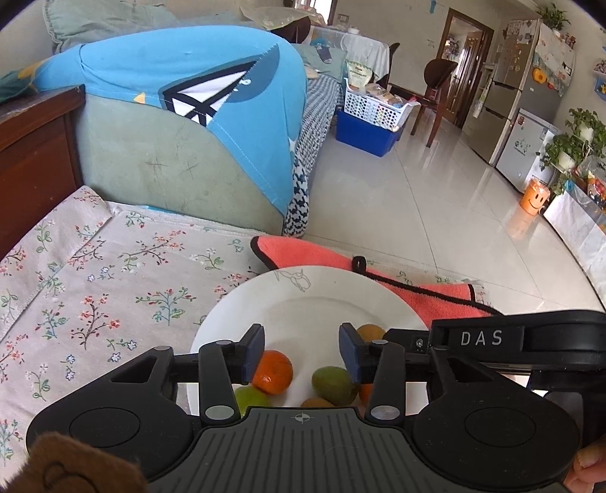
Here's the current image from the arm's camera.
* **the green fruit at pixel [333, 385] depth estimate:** 18.3cm.
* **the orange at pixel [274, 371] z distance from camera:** 18.4cm.
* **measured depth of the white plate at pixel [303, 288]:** 25.8cm.
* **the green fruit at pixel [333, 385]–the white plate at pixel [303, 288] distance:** 9.9cm.
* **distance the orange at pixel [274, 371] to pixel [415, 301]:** 14.9cm.
